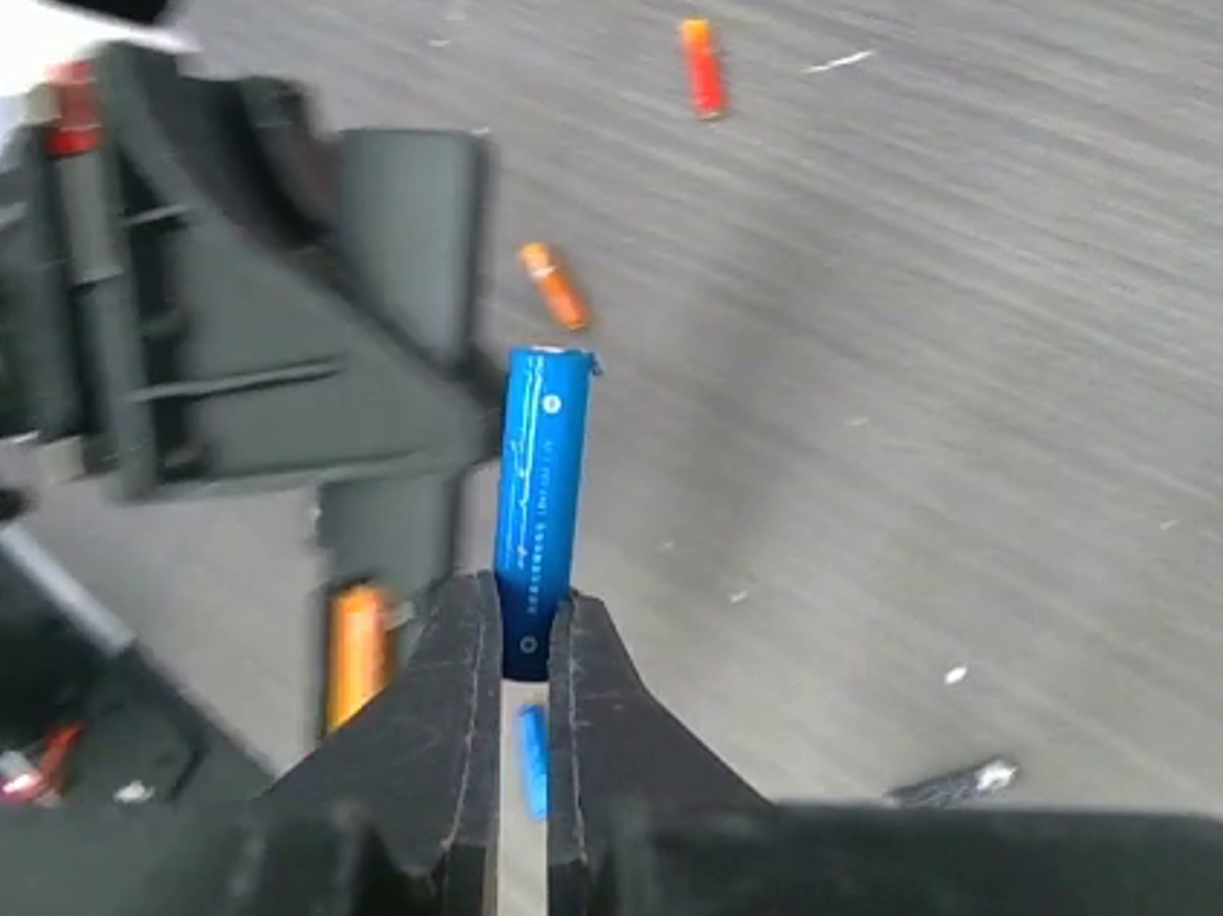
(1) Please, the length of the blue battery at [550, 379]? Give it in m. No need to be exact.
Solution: 0.04 metres end to end.
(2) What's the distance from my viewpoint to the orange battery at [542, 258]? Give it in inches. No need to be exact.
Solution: About 19 inches.
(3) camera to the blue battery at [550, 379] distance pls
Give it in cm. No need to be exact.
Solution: Around 14 centimetres.
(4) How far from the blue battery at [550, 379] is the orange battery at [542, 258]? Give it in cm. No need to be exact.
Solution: Looks like 34 centimetres.
